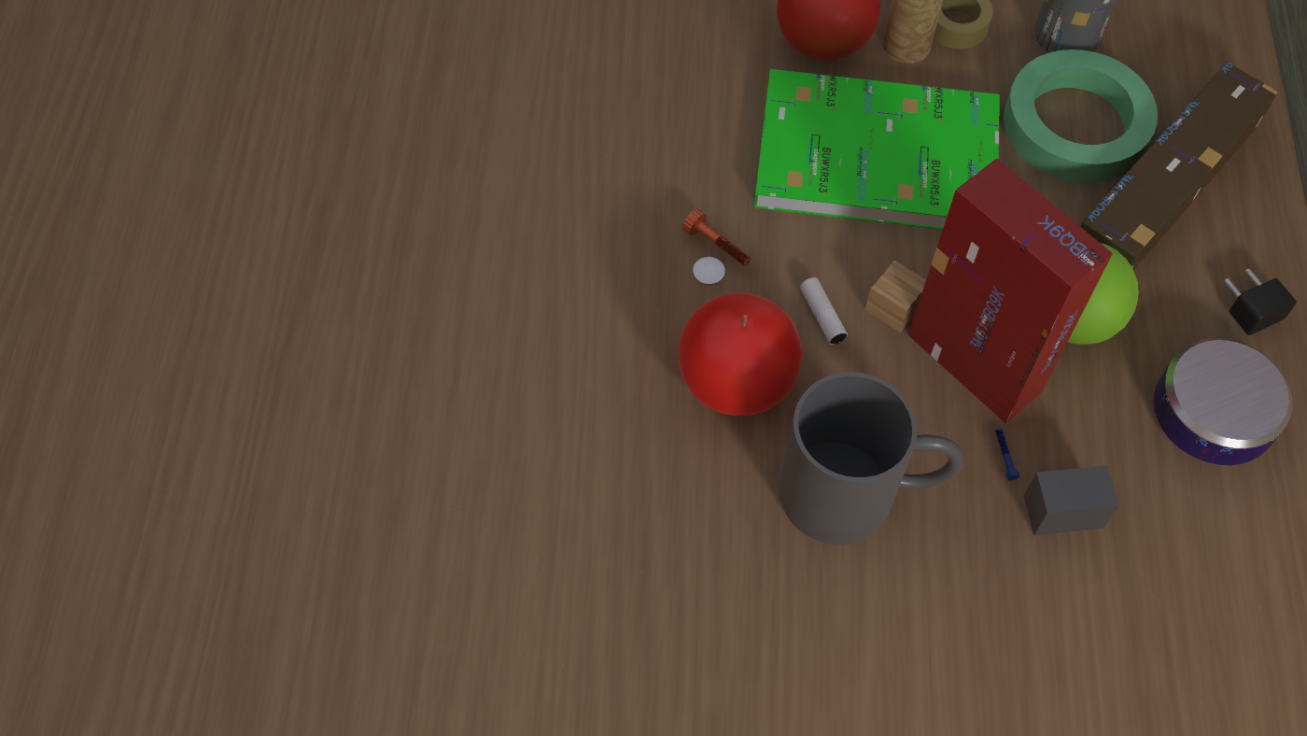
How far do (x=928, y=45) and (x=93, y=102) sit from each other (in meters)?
0.652

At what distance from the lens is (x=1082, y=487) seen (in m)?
0.964

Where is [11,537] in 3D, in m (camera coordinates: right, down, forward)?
(-0.419, 0.111, 0.972)

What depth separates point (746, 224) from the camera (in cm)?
110.6

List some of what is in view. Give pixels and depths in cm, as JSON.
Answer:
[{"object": "block", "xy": [1071, 500], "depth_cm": 95.9}, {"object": "book", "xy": [871, 148], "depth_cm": 112.2}]

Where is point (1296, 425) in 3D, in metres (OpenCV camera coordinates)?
(0.445, 0.040, 1.031)

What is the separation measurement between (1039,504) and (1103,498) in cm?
4.0

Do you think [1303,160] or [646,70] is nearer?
[646,70]

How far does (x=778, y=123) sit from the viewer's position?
1.132 metres

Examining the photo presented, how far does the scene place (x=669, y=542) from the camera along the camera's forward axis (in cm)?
97.9

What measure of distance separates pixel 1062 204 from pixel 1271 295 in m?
0.163

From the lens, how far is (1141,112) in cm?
113.5

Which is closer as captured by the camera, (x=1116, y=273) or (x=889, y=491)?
(x=889, y=491)

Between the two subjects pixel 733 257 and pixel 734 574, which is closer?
pixel 734 574

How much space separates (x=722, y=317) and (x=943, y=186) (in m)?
0.236

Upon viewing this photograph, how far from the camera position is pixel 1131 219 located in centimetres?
106.3

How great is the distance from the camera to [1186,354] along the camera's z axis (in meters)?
1.016

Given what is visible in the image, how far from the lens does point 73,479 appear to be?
0.993 meters
